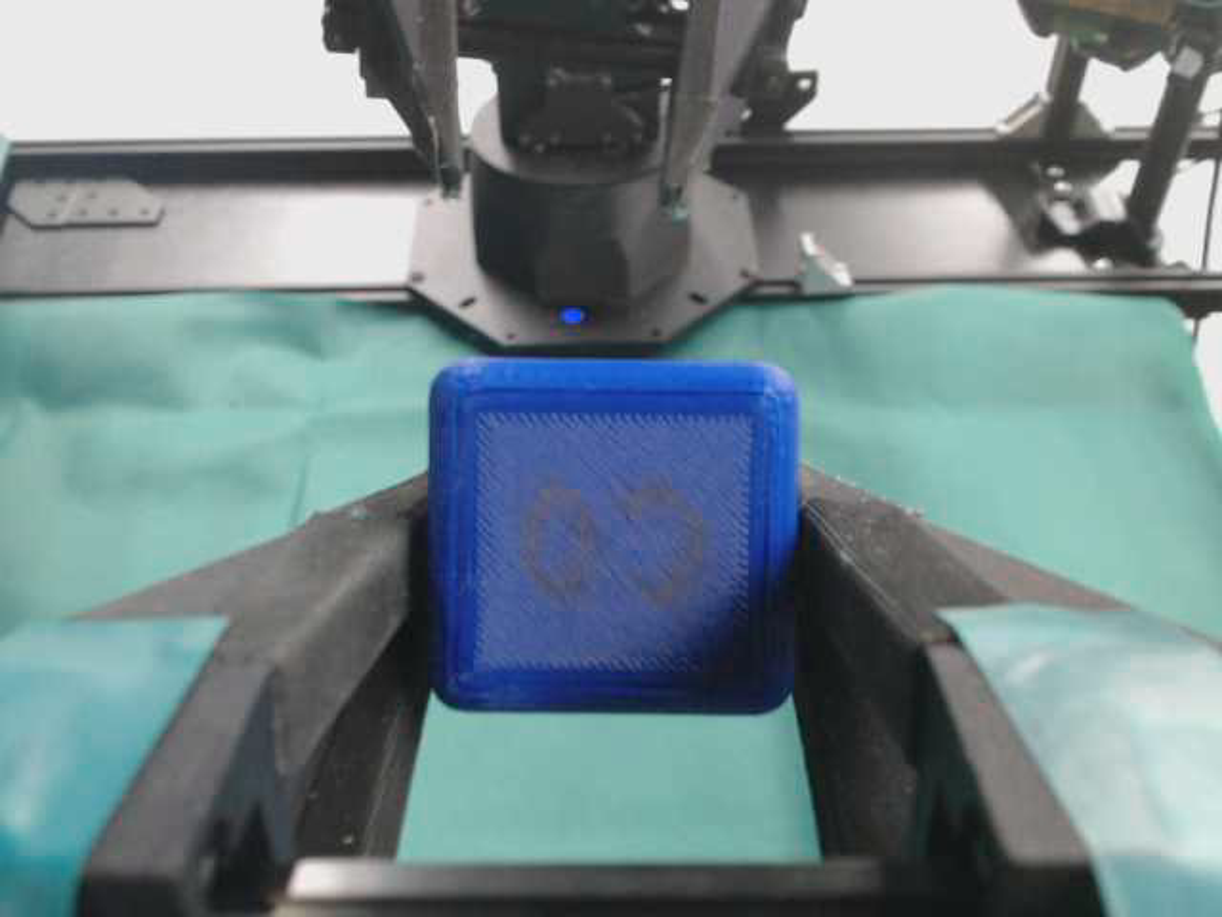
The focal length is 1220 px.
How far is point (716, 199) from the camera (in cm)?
73.0
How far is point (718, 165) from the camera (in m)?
0.803
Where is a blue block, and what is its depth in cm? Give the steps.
Pixel: (613, 497)
Edge pixels: (431, 534), (795, 537)
Size in the image = √((795 − 431)² + (537 − 534)²) = 364 px
Physical size ≈ 4.2 cm
Depth = focal length × physical size ÷ size in the image = 1220 × 4.2 ÷ 364 = 14.1 cm
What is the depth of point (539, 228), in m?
0.634
